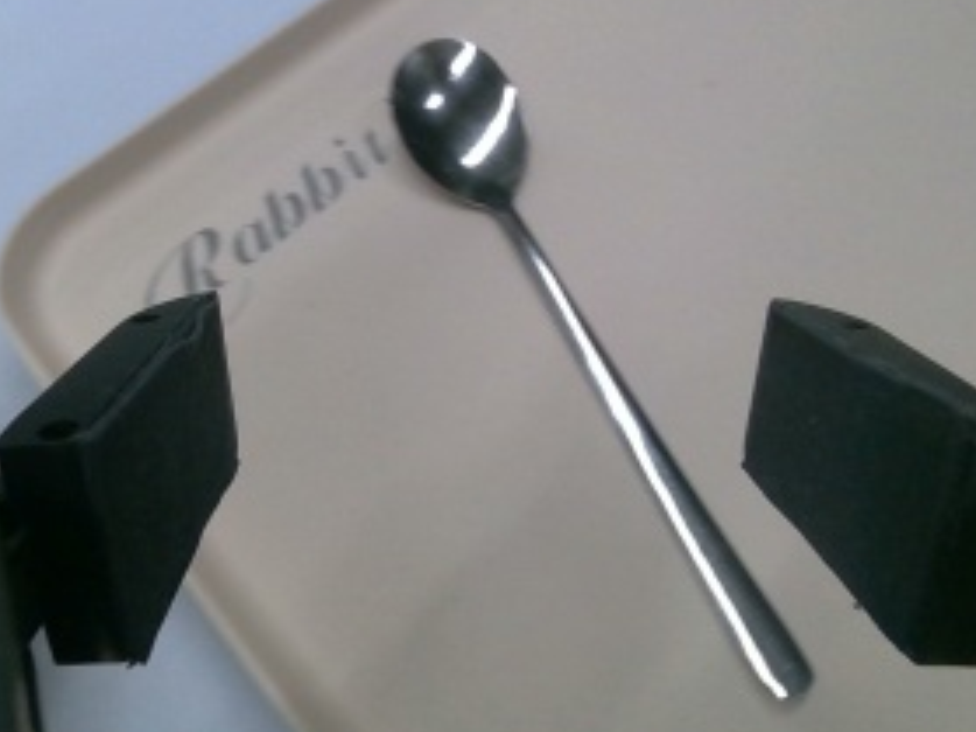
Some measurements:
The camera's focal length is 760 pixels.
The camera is 0.168 meters above the table.
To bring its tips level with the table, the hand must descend 0.075 meters.
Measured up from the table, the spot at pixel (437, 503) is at 0.000 meters.
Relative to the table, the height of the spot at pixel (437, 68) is 0.019 meters.
